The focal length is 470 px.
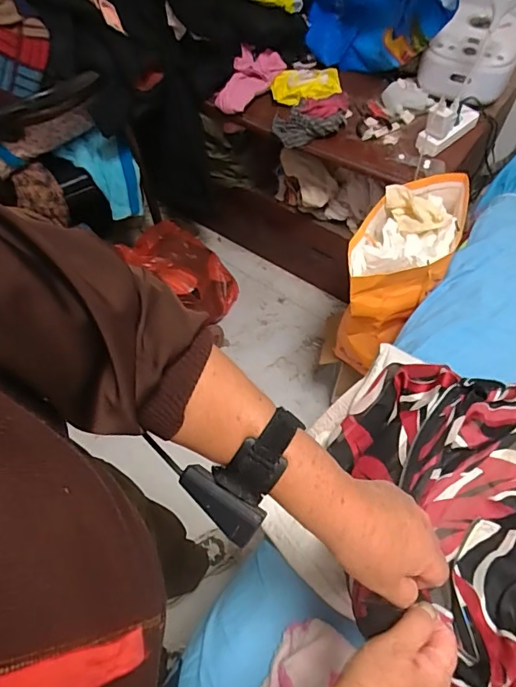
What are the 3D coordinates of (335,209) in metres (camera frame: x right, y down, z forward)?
(0.209, -0.358, 1.280)

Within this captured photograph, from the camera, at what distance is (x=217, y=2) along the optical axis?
3.457 feet

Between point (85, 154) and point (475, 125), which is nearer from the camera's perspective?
point (475, 125)

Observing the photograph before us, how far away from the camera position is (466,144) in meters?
1.094

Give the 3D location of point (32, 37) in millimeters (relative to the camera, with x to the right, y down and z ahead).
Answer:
(-458, -623, 987)

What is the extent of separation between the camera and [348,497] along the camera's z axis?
0.333m

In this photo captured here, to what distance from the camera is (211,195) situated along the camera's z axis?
148.0cm

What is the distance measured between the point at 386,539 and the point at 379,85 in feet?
3.761

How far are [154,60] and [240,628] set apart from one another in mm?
1118

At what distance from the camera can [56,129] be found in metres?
1.096

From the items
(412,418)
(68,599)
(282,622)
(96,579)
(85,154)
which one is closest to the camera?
(68,599)

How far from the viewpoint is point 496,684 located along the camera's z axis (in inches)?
20.40

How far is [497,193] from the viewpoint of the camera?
1.049 meters

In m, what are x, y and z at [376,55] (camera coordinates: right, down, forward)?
(0.272, -0.660, 1.099)

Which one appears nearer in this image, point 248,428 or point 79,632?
point 79,632

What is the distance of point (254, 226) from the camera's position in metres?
1.542

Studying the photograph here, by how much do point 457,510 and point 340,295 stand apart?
1017 mm

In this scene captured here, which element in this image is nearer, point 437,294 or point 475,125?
point 437,294

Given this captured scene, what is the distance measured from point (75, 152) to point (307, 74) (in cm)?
61.1

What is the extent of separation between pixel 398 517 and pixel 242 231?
4.453 ft

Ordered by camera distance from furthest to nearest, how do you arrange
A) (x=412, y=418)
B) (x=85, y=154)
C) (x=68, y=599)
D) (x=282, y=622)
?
(x=85, y=154)
(x=412, y=418)
(x=282, y=622)
(x=68, y=599)

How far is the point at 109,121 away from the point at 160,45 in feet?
0.656

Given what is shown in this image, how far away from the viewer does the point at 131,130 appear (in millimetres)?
1163
